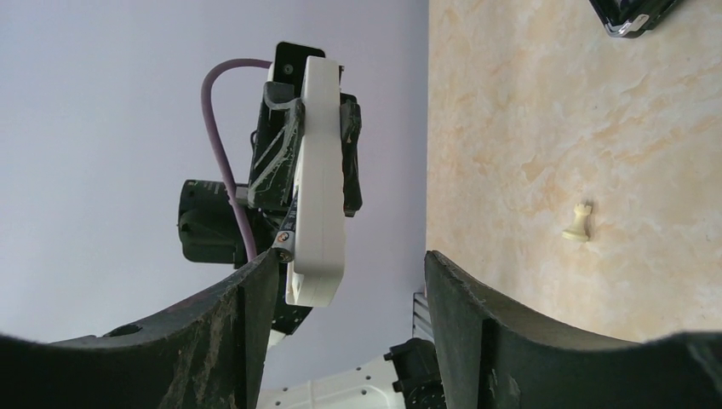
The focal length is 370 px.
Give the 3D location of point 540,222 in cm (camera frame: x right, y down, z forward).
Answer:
(21.6, 1.9, 44.3)

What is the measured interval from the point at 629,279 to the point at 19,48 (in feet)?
3.162

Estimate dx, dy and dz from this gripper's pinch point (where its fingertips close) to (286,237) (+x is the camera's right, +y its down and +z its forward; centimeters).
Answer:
(-2.7, -0.8, 0.5)

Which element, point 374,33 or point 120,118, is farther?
point 374,33

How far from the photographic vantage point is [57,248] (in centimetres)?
66.9

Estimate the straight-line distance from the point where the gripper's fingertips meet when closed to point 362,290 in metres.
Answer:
0.673

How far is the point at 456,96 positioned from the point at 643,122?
0.359m

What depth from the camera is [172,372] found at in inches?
2.46

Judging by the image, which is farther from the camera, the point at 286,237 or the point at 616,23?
the point at 616,23

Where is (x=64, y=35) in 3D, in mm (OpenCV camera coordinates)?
(-536, -309, 657)

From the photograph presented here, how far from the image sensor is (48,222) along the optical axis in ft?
2.176

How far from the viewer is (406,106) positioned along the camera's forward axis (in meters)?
0.810

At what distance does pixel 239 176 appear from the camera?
2.414 feet

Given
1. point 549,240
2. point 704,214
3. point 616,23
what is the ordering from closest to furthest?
point 704,214, point 616,23, point 549,240

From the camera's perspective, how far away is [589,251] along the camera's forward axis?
1.220 feet

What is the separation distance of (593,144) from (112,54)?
0.793 meters

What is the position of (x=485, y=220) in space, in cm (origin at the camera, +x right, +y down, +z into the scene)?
(18.8, 2.0, 55.7)

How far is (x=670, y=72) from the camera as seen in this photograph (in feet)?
0.970

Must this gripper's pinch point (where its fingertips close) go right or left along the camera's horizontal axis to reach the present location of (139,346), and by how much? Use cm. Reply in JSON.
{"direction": "left", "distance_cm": 3.0}

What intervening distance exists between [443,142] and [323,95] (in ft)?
1.768

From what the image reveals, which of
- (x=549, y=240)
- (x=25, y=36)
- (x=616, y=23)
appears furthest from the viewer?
(x=25, y=36)

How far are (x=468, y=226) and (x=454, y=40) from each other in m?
0.335

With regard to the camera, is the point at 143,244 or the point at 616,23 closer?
the point at 616,23

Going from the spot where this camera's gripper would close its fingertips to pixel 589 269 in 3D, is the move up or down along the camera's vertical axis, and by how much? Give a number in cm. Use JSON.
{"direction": "down", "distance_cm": 4.3}

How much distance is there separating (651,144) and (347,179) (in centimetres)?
27.8

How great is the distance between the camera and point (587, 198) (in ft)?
1.231

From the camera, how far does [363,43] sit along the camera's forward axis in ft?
2.574
